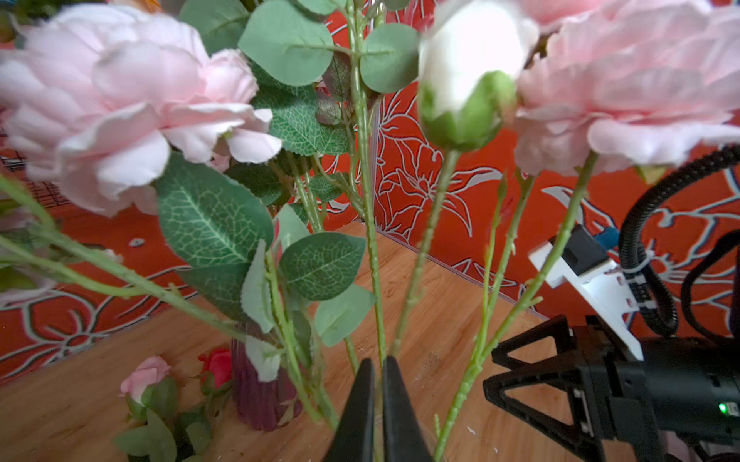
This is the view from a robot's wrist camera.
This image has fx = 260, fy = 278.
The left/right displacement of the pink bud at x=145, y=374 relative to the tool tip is 31.3 cm to the left.
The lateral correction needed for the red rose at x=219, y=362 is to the left.
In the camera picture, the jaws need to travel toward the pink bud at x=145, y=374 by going down.
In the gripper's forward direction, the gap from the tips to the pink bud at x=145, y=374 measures 17.2 cm.
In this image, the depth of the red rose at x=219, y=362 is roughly 38.1 cm.
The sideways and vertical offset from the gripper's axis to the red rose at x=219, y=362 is 22.9 cm to the left and 25.6 cm down.
